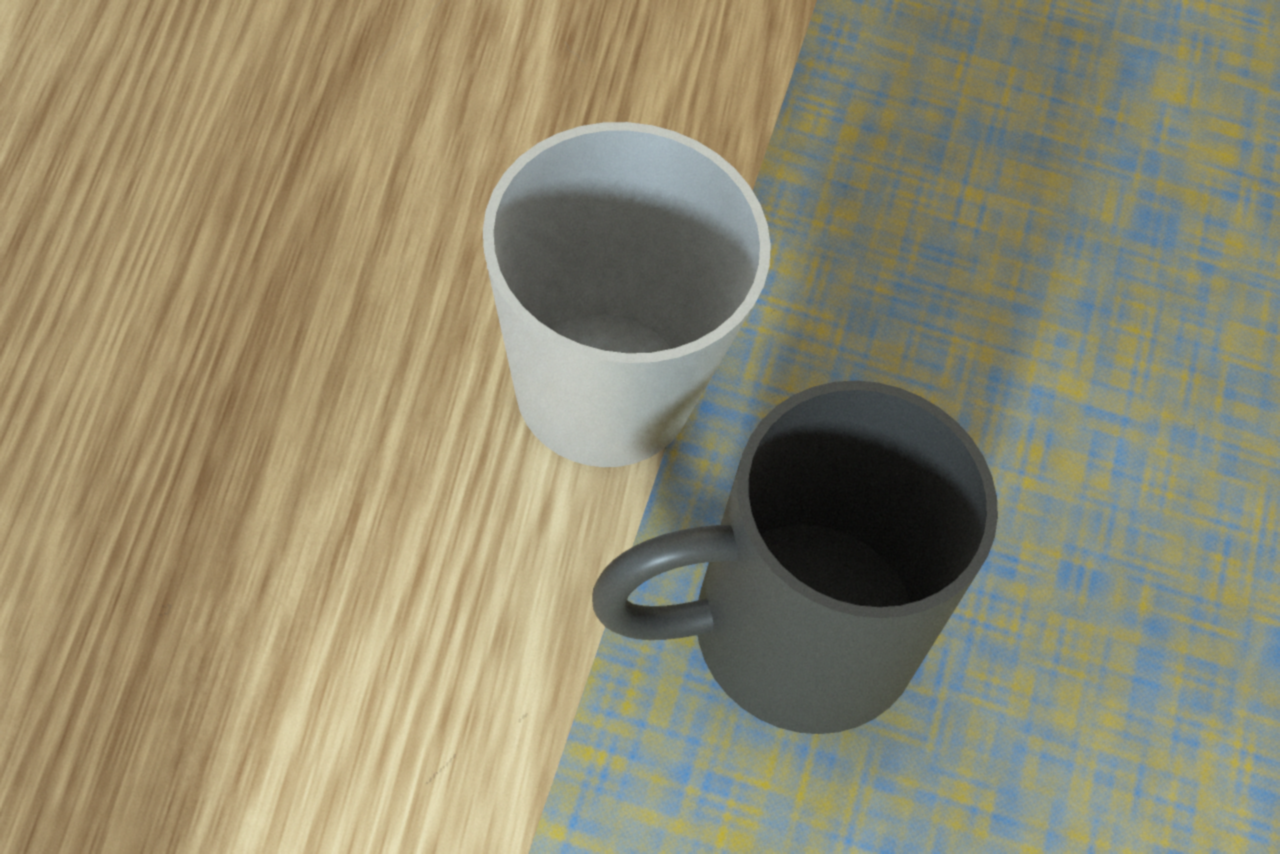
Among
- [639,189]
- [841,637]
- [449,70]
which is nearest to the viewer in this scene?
[841,637]

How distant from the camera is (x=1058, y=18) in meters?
0.70

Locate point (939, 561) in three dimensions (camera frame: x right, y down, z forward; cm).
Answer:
(8.7, 3.9, 54.5)

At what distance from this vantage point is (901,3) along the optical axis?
69.8cm

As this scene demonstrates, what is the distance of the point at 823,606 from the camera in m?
0.48

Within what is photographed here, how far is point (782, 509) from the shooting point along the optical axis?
57.3cm

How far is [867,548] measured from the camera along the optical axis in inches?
23.03

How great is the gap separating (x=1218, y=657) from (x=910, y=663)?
0.12 meters

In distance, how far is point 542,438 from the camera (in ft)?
1.94

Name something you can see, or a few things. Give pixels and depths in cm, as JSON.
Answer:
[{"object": "mug", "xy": [844, 531], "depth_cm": 58.6}]

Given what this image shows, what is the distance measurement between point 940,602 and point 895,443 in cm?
6.3

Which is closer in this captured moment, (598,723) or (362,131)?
(598,723)

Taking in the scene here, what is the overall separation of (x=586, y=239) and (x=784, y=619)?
0.15 m

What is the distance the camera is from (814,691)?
20.79 inches

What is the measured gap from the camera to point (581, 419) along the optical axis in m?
0.56

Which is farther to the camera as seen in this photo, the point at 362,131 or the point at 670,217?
the point at 362,131

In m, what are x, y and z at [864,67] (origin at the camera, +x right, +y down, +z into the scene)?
(0.082, -0.131, 0.682)

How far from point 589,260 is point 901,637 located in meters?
0.17
